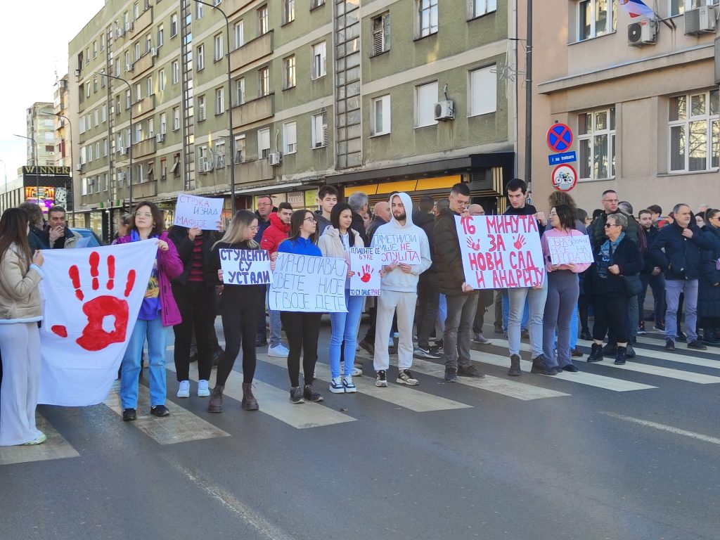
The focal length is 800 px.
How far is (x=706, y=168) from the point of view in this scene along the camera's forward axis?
706 inches

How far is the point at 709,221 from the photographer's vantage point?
39.3ft

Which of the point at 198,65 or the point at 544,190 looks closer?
the point at 544,190

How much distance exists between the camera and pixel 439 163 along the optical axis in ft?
79.2

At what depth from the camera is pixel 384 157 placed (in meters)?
28.5

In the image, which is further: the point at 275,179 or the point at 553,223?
the point at 275,179

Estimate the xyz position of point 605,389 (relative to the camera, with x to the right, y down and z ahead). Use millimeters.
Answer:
(2526, 1236, 8297)

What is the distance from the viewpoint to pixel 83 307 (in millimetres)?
7035

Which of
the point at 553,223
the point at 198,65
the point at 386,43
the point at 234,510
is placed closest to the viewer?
the point at 234,510

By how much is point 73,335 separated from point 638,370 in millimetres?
6284

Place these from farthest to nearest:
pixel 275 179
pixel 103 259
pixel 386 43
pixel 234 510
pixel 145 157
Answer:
1. pixel 145 157
2. pixel 275 179
3. pixel 386 43
4. pixel 103 259
5. pixel 234 510

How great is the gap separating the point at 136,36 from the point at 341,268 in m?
53.5

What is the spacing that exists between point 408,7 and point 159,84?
97.0 feet

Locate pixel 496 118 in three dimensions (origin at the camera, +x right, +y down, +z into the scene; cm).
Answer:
(392, -437, 2319)

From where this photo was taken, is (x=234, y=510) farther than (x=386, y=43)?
No

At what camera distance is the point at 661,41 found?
18.4 m

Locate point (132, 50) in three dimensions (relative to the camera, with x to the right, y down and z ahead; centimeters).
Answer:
(-1639, -1584, 5800)

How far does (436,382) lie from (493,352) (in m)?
2.33

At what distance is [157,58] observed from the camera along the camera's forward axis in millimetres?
52156

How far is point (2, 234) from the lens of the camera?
19.9 ft

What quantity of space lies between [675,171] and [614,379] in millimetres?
11377

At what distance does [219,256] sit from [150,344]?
1.01 meters

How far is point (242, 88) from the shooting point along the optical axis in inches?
1566
